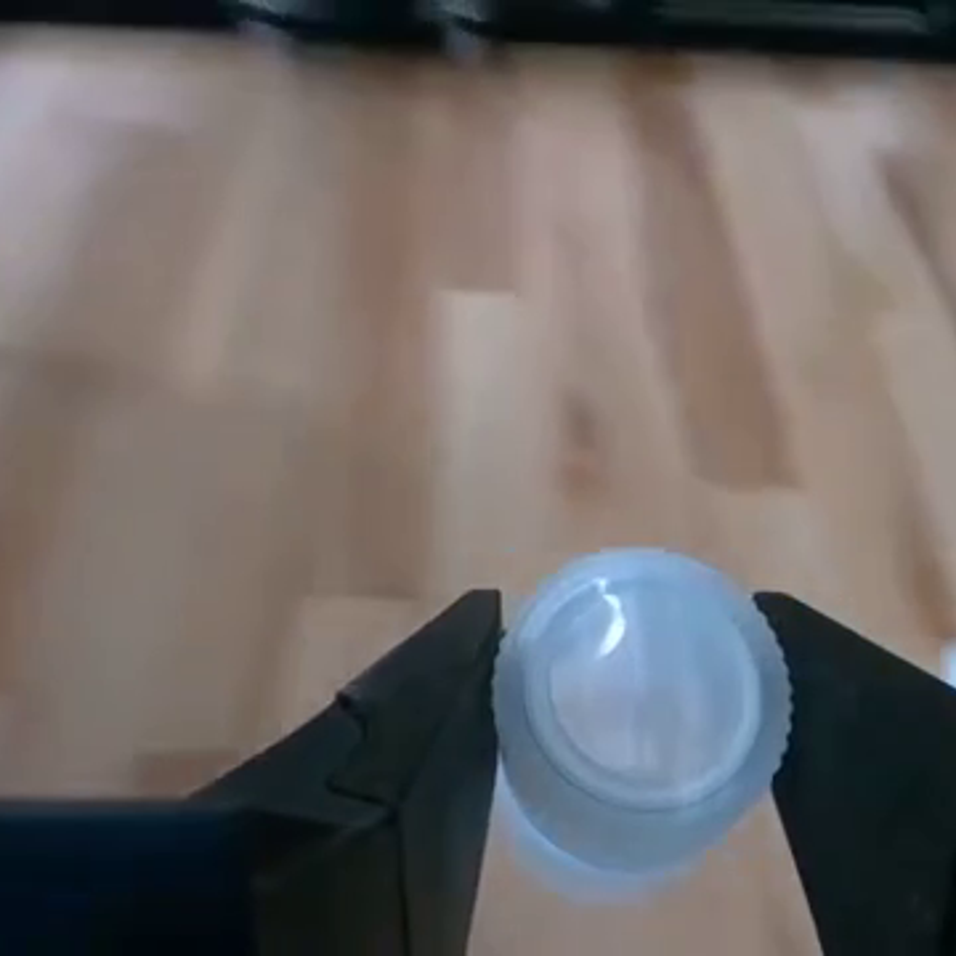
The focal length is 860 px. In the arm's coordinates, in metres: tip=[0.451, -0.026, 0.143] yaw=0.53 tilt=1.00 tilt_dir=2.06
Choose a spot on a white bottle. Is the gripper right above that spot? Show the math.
White bottle: at (636, 705)
Where the gripper would land: (642, 634)
Offset right in the picture ≈ -0.003 m
Offset up in the picture ≈ -0.015 m
Picture right, in the arm's axes = (cos(yaw), sin(yaw)) = (cos(0.53), sin(0.53)) = (0.863, 0.506)
Picture up, in the arm's axes = (-sin(yaw), cos(yaw)) = (-0.506, 0.863)
Move = offset right × picture right + offset up × picture up = -0.003 × (0.863, 0.506) + (-0.015) × (-0.506, 0.863) = (0.005, -0.014) m
Target = tip + move = (0.451, -0.026) + (0.005, -0.014) = (0.456, -0.040) m
Distance to move = √(0.005² + (-0.014)²) = 0.015 m
Lined up (within 0.02 m)? 0.015 < 0.02, so yes
